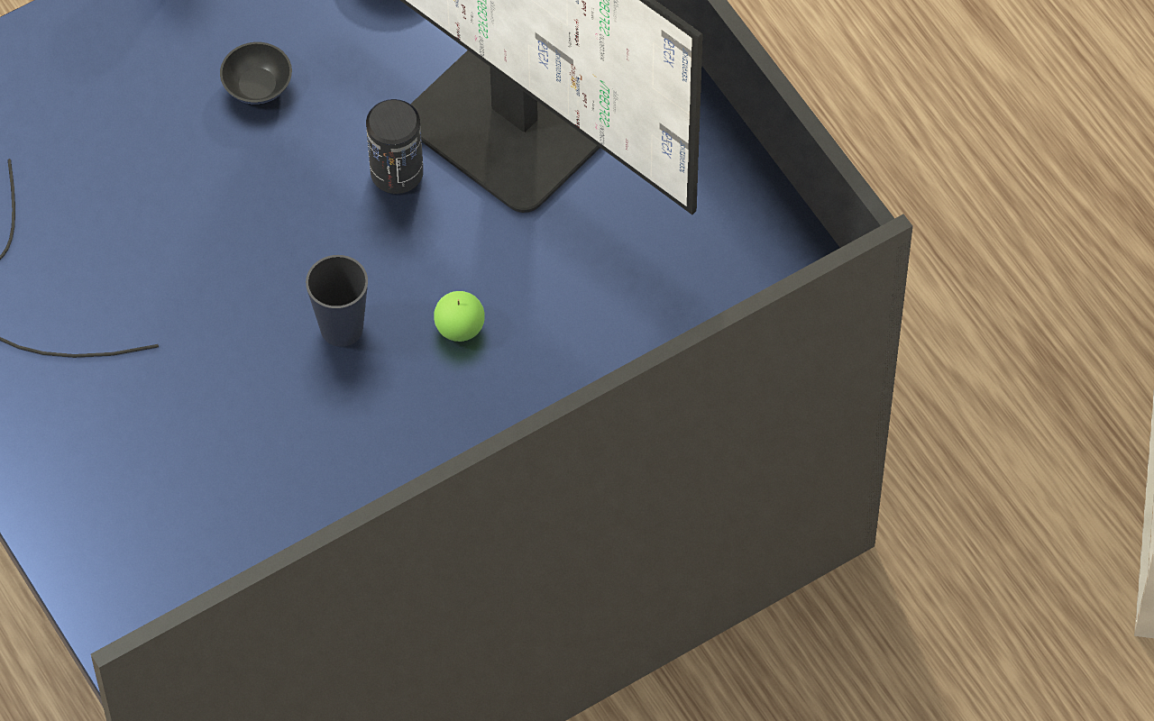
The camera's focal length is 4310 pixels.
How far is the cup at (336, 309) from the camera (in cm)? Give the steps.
Real size ≈ 11.4 cm
Edge pixels: (336, 255), (336, 345)
Size in the image = 345 - 255 = 90 px
Depth = focal length · real size / size in the image = 4310 · 11.4 / 90 = 545.9 cm
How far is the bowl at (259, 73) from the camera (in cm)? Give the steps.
Real size ≈ 8.9 cm
Edge pixels: (220, 73), (291, 73)
Size in the image = 291 - 220 = 71 px
Depth = focal length · real size / size in the image = 4310 · 8.9 / 71 = 540.3 cm
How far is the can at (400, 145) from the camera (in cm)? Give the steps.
Real size ≈ 6.6 cm
Edge pixels: (367, 148), (421, 144)
Size in the image = √((421 - 367)² + (148 - 144)²) = 54 px
Depth = focal length · real size / size in the image = 4310 · 6.6 / 54 = 526.8 cm
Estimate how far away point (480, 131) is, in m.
5.385
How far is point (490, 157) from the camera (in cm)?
536.6
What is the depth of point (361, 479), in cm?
515.3
